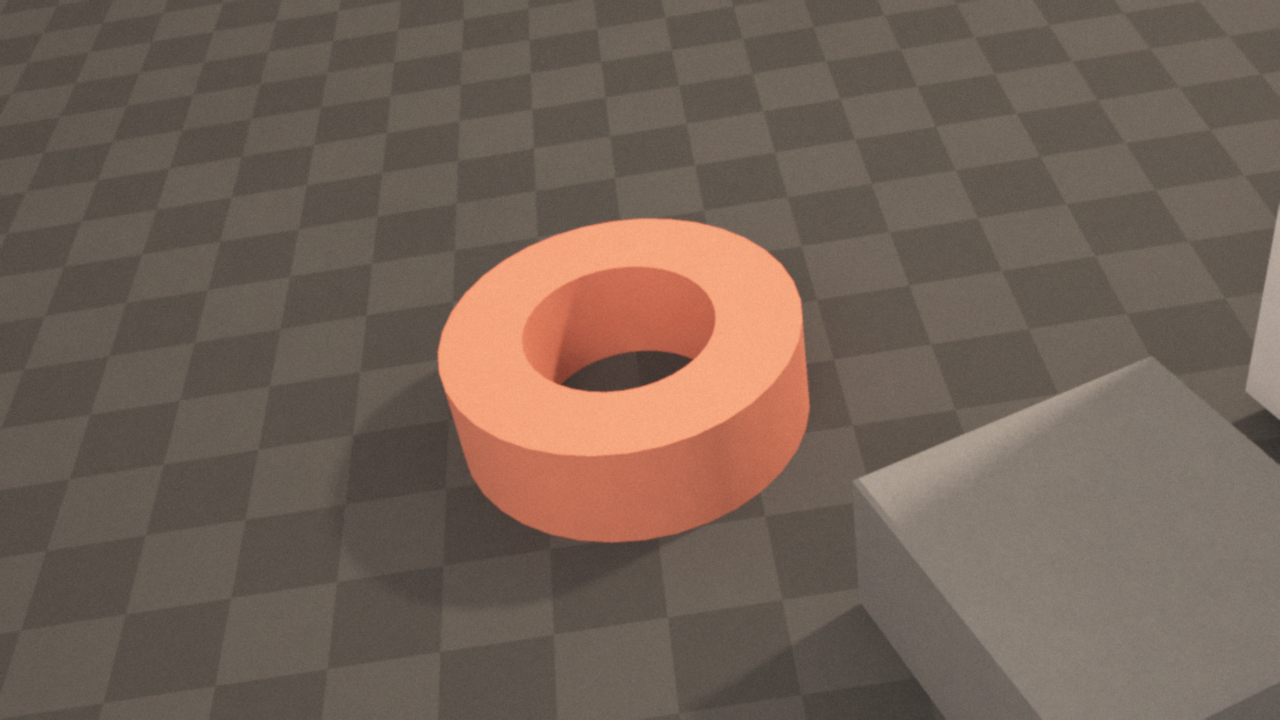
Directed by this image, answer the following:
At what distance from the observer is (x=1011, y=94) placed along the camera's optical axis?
1.000 ft

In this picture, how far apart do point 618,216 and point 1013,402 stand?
94 millimetres

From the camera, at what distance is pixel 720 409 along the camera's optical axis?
0.215m

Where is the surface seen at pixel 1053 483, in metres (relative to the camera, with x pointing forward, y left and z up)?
(0.185, -0.054, -0.016)

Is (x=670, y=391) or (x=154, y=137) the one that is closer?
(x=670, y=391)

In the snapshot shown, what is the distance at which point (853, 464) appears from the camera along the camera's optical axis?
0.229 metres

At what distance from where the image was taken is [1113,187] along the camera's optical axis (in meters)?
0.275

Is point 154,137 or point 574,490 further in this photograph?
point 154,137

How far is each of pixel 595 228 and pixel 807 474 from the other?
6.1 centimetres

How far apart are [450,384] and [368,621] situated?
39mm

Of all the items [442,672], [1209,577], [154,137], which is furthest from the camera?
[154,137]

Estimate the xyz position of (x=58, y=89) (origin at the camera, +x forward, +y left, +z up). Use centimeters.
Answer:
(36.9, 15.0, 7.0)

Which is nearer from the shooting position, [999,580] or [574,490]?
[999,580]

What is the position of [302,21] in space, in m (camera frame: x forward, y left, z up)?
(0.380, 0.090, 0.090)

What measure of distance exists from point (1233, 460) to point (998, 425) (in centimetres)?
3.0

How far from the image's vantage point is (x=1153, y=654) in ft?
0.535

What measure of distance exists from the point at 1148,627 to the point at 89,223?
0.244 m

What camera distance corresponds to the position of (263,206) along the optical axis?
0.312 metres

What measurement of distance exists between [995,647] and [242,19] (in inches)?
11.54

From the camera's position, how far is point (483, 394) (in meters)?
0.225

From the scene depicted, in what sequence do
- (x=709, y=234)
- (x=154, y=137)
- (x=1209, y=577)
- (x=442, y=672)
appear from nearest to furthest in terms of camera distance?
(x=1209, y=577)
(x=442, y=672)
(x=709, y=234)
(x=154, y=137)

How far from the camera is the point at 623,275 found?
0.246 metres

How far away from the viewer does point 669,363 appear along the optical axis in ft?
0.833
